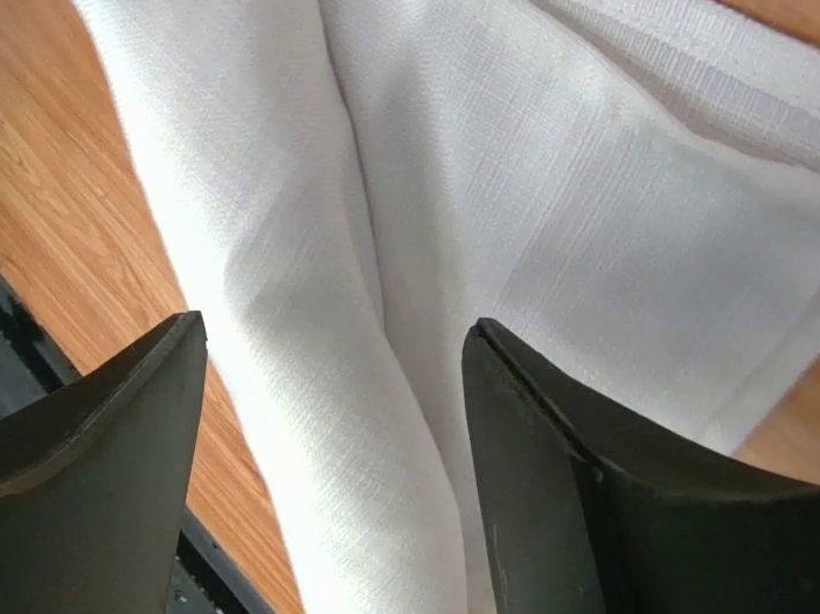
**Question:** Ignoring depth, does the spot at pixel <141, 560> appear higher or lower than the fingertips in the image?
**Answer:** lower

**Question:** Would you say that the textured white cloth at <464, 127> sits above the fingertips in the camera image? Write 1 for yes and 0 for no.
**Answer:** 1

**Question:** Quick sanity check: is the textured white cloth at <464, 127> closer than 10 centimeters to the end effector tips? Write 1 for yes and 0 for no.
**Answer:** 1

